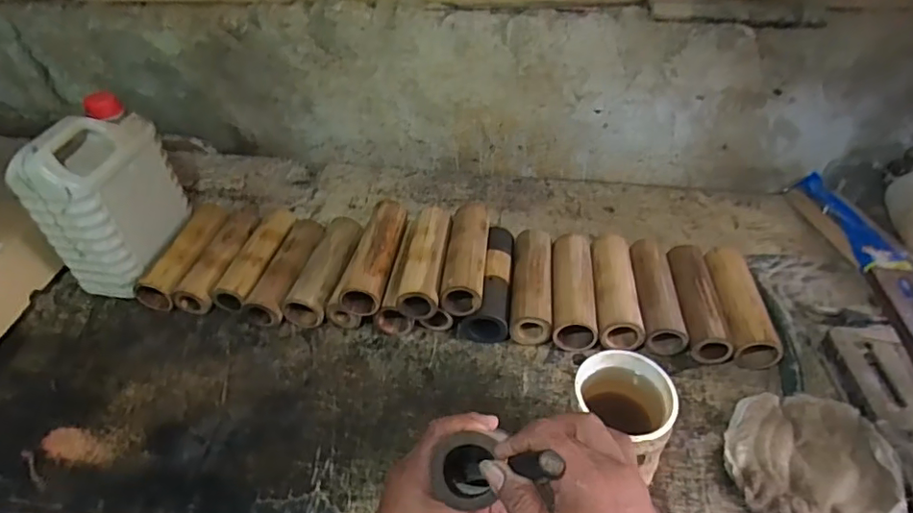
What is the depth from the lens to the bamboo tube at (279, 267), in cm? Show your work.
Opposite edges: (309, 219), (256, 324)
True size parallel to the image plane ≈ 16.8 cm
Apparent size = sqrt((309 - 256)^2 + (324 - 219)^2) = 118 px
Focal length ≈ 540 px
Depth = focal length * true size / apparent size = 540 * 16.8 / 118 = 76.9 cm
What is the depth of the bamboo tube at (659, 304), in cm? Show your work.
Opposite edges: (649, 239), (669, 356)
True size parallel to the image plane ≈ 15.9 cm
Apparent size = sqrt((669 - 649)^2 + (356 - 239)^2) = 119 px
Depth = focal length * true size / apparent size = 540 * 15.9 / 119 = 72.2 cm
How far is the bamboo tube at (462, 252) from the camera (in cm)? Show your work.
Opposite edges: (470, 203), (459, 316)
True size parallel to the image plane ≈ 15.0 cm
Apparent size = sqrt((470 - 459)^2 + (316 - 203)^2) = 114 px
Depth = focal length * true size / apparent size = 540 * 15.0 / 114 = 71.1 cm
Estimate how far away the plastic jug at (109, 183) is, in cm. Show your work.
Opposite edges: (24, 145), (134, 295)
True size parallel to the image plane ≈ 25.5 cm
Apparent size = sqrt((134 - 24)^2 + (295 - 145)^2) = 186 px
Depth = focal length * true size / apparent size = 540 * 25.5 / 186 = 74.0 cm
